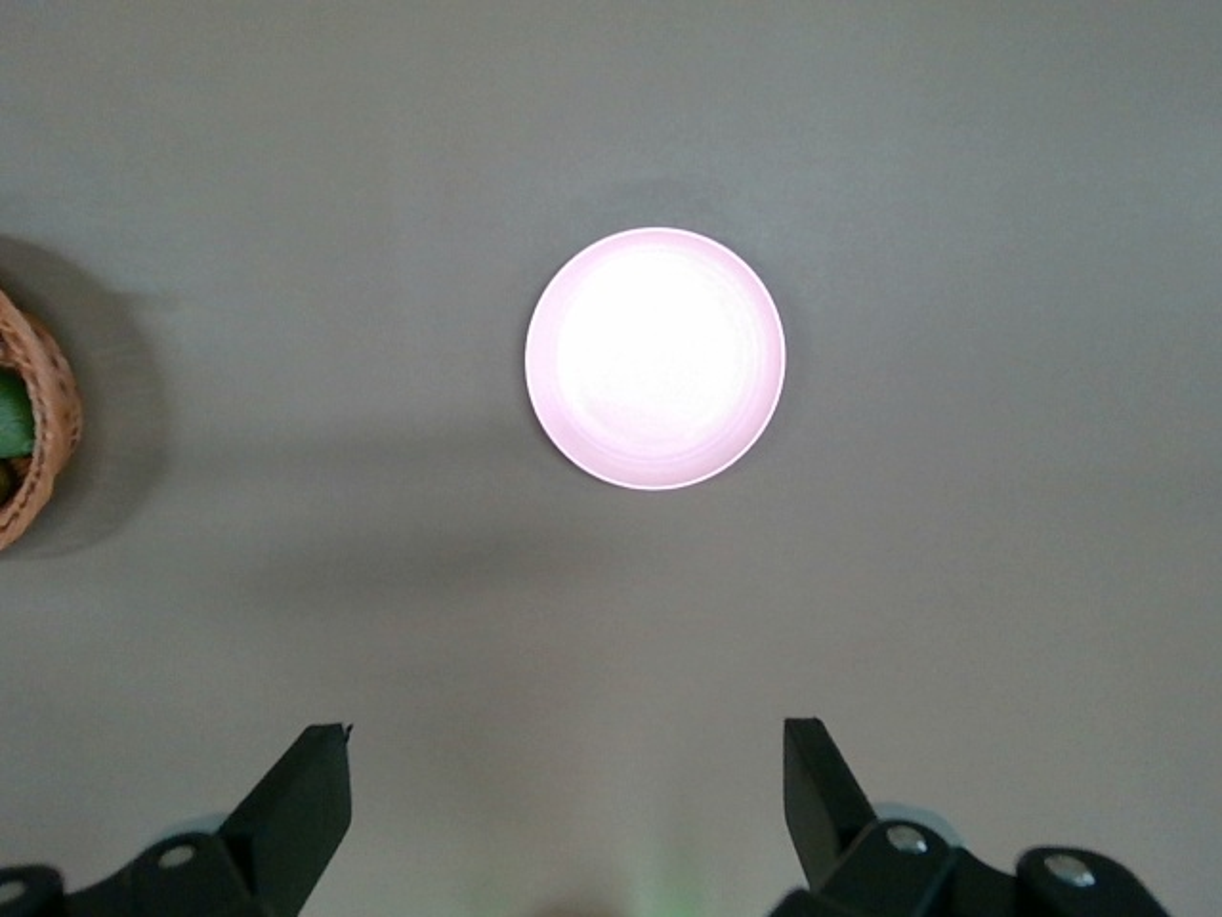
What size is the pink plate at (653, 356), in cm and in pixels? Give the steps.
True size ≈ 19.9 cm
Opposite edges: (654, 228), (654, 490)
Size in the image = 490 - 228 = 262 px
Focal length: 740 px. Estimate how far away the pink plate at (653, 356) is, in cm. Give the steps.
Distance = focal length * true size / size in the image = 740 * 19.9 / 262 = 56.2 cm
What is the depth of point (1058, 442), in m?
0.609
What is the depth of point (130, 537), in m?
0.594
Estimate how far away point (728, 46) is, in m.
0.542
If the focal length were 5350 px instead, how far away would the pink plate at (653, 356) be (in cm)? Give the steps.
Distance = focal length * true size / size in the image = 5350 * 19.9 / 262 = 406.4 cm
